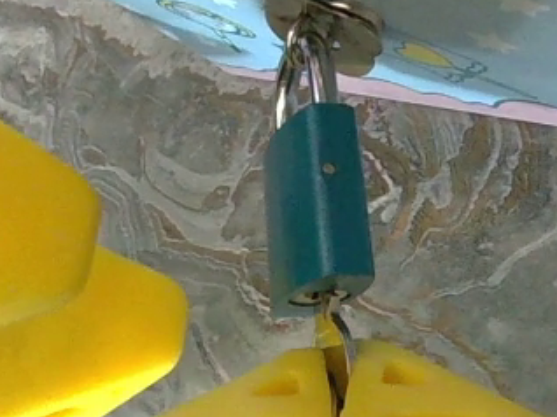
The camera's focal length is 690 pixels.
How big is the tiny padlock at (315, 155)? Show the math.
Physical size ≈ 4.0 cm
Opposite edges: (308, 23), (323, 301)
Apparent size = √((323 - 308)² + (301 - 23)²) = 278 px
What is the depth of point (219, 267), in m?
0.165
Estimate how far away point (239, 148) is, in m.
0.178
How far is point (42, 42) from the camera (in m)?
0.279
